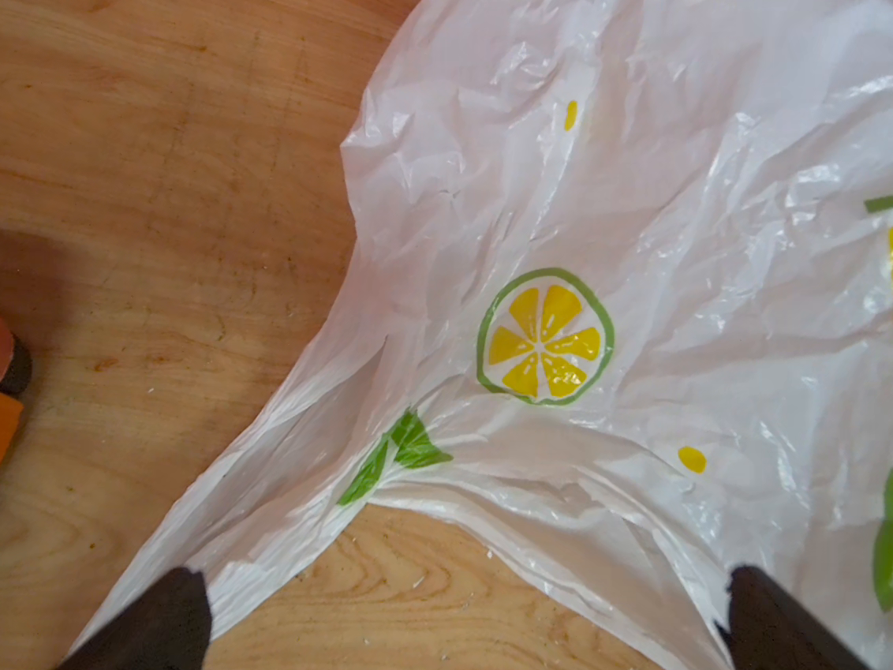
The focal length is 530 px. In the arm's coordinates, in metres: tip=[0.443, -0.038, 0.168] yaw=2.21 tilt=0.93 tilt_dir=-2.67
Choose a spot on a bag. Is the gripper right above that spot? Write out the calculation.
Bag: at (685, 162)
Where the gripper would land: (392, 575)
Error right in the picture ≈ 0.088 m
Error up in the picture ≈ 0.128 m
Picture right, in the arm's axes = (cos(yaw), sin(yaw)) = (cos(2.21), sin(2.21)) = (-0.597, 0.803)
Picture up, in the arm's axes = (-sin(yaw), cos(yaw)) = (-0.803, -0.597)
Move = error right · picture right + error up · picture up = 0.088 · (-0.597, 0.803) + 0.128 · (-0.803, -0.597) = (-0.155, -0.006) m
New position = tip + move = (0.443, -0.038) + (-0.155, -0.006) = (0.288, -0.044) m
Distance to move = √((-0.155)² + (-0.006)²) = 0.155 m
Lined up (within 0.02 m)? 0.155 ≥ 0.02, so no
